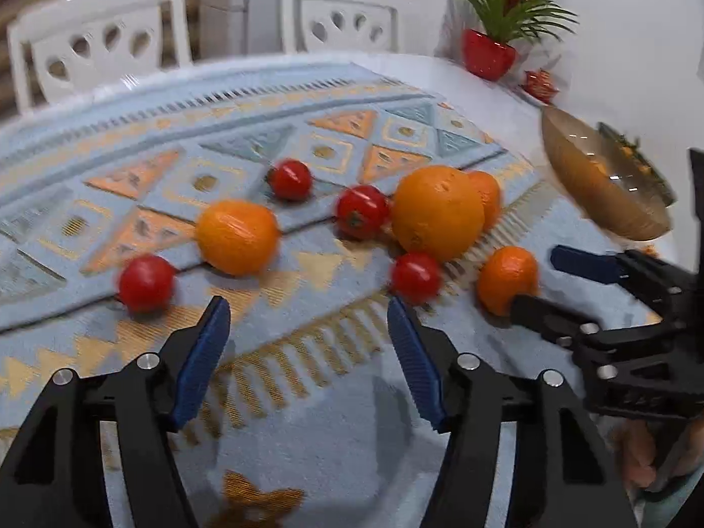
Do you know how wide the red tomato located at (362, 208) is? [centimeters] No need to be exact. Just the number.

3

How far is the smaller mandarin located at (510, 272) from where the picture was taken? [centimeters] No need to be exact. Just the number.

15

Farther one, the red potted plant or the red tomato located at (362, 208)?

red potted plant

